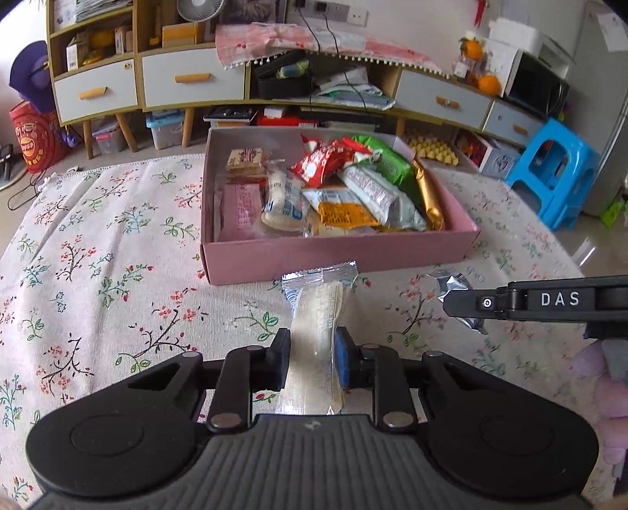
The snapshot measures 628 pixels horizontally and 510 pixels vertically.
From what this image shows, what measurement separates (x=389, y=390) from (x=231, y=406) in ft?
0.138

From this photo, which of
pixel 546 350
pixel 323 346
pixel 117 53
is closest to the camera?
pixel 323 346

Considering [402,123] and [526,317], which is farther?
[402,123]

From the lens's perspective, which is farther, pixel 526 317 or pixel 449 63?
pixel 449 63

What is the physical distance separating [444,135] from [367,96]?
0.699m

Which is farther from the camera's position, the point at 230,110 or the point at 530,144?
the point at 530,144

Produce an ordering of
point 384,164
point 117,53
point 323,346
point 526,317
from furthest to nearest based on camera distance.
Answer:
point 117,53 → point 384,164 → point 323,346 → point 526,317

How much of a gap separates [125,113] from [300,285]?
111.3cm

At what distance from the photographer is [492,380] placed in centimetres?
7.1

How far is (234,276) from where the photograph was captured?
21.6 centimetres

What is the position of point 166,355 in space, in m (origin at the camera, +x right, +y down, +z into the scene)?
(-0.099, 0.061, 0.177)

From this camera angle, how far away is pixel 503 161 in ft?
3.827

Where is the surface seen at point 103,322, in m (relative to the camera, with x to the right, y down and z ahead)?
(-0.160, 0.043, 0.180)

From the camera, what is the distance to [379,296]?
23.8 cm

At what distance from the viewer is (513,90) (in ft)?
2.879

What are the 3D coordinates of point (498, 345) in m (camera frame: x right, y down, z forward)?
(0.170, 0.072, 0.220)

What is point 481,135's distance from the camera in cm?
116.8

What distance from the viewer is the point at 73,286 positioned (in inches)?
7.62

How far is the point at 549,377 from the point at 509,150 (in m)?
1.376

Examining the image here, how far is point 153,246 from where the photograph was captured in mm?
236

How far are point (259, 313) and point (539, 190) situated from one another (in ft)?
4.582

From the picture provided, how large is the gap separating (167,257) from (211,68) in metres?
0.861

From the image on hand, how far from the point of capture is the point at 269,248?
7.95 inches
